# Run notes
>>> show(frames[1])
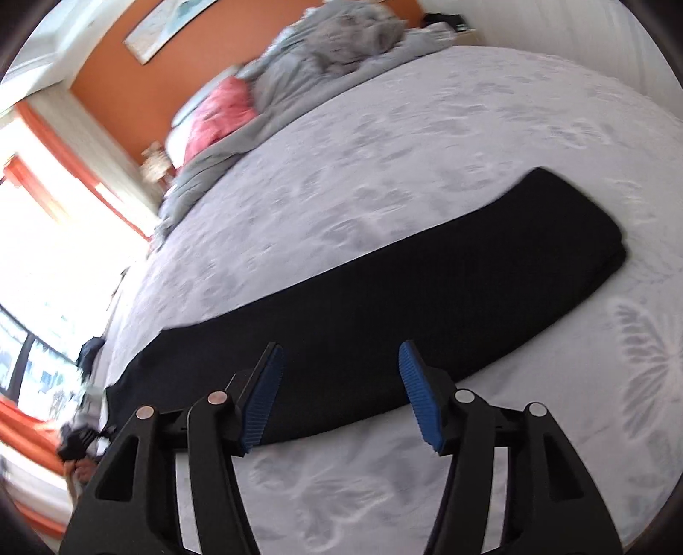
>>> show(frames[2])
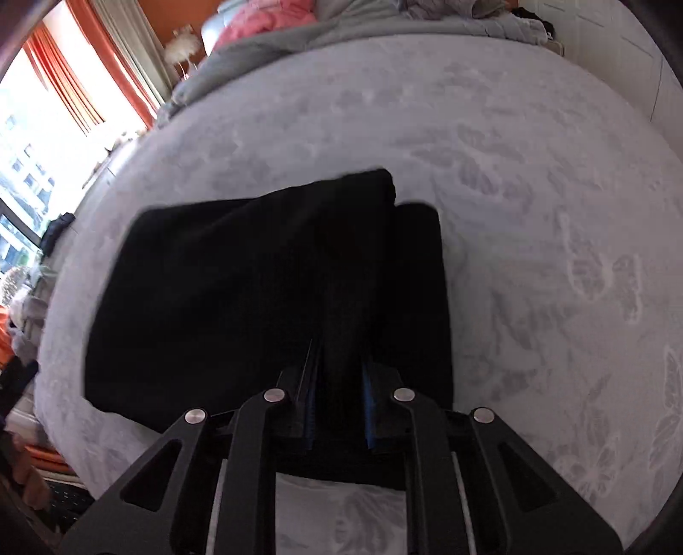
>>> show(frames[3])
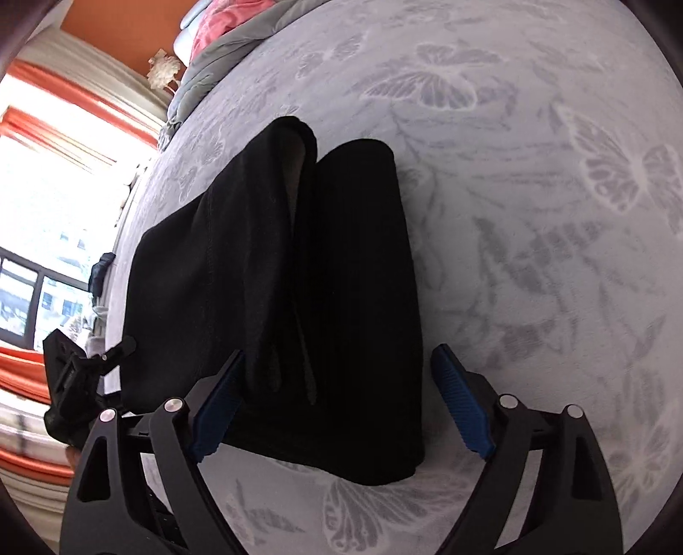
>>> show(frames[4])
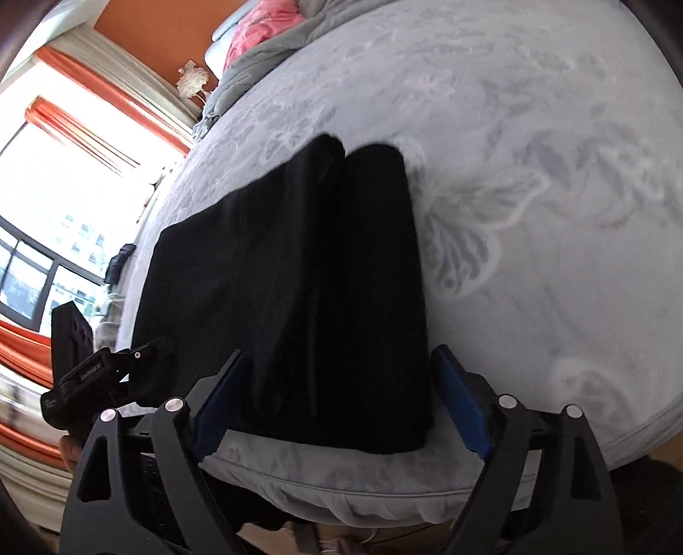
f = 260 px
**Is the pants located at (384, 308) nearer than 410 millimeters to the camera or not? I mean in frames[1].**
Yes

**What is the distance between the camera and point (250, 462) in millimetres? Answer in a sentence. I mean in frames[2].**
Point (250, 462) sits about 48 millimeters away.

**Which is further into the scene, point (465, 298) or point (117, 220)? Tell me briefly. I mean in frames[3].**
Looks like point (117, 220).

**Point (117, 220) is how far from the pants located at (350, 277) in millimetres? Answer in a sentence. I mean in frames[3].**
My estimate is 2076 millimeters.

